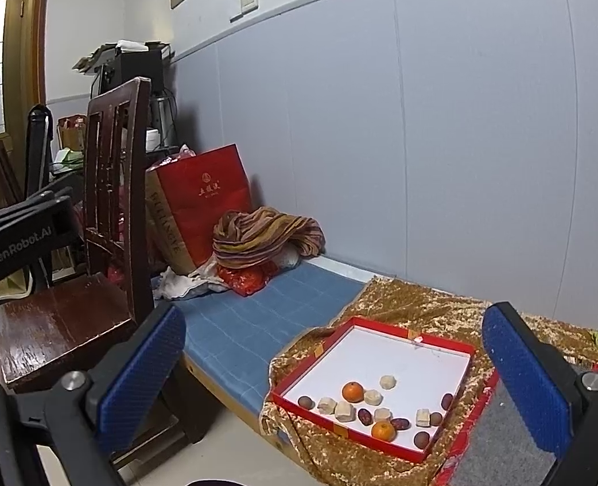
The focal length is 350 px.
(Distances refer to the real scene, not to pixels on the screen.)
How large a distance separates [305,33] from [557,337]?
3.132ft

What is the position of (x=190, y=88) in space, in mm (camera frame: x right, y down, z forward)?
(-482, -649, 1375)

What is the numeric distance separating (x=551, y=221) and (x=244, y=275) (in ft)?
2.38

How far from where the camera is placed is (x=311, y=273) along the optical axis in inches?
37.94

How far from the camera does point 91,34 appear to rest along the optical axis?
1.81 metres

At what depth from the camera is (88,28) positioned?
5.813 ft

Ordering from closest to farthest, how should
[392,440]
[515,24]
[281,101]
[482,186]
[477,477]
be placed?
[477,477] → [392,440] → [515,24] → [482,186] → [281,101]

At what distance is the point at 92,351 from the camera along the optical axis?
594 mm

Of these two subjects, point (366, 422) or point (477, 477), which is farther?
point (366, 422)

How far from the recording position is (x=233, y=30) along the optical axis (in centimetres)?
105.3

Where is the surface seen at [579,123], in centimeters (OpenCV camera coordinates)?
(49.2, -20.0, 45.4)

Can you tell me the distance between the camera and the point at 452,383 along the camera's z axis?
20.42 inches

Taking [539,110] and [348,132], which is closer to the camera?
[539,110]

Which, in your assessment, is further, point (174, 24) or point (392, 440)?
point (174, 24)

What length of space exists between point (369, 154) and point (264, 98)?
0.43 meters

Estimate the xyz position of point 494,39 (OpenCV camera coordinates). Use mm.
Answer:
(366, -379, 513)

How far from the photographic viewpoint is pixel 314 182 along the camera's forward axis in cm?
99.4

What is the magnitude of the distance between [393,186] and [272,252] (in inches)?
13.94

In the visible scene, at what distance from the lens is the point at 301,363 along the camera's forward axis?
23.69 inches

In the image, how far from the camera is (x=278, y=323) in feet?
2.53

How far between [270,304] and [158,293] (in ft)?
1.04

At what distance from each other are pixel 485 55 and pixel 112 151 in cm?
81.2

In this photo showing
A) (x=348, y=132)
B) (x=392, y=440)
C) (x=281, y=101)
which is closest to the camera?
(x=392, y=440)
